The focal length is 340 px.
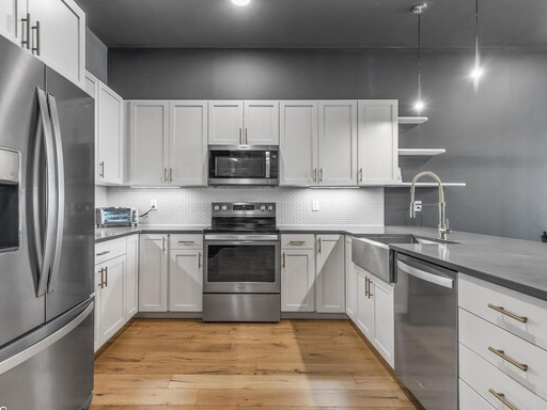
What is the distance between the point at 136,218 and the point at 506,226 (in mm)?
4002

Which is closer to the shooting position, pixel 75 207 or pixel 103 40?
pixel 75 207

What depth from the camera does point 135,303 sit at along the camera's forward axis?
10.6 ft

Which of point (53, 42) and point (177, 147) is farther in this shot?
point (177, 147)

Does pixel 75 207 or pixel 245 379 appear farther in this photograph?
pixel 245 379

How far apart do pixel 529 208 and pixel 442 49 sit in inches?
77.7

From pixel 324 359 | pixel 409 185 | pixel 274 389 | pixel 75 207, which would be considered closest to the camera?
pixel 75 207

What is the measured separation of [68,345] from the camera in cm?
157

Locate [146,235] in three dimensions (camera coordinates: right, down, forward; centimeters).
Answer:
(-125, 30, 331)

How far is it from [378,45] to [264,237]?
7.98 ft

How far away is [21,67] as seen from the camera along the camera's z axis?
1.22 meters

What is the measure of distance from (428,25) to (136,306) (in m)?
3.90

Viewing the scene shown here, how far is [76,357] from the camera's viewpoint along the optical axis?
165 cm

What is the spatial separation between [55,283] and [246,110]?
8.47 feet

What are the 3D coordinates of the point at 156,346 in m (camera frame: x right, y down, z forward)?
(-0.95, 1.15, 2.75)

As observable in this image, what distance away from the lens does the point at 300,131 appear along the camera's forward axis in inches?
141

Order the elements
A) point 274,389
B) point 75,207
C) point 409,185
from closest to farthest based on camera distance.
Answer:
point 75,207 < point 274,389 < point 409,185

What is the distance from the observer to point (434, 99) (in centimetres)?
389

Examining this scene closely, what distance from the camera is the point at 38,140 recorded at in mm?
1297

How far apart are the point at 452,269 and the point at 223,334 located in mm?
2089

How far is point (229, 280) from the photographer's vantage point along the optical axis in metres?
3.32

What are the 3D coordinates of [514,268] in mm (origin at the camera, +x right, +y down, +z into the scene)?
(936, 248, 1403)

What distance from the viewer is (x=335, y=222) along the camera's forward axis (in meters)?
3.92
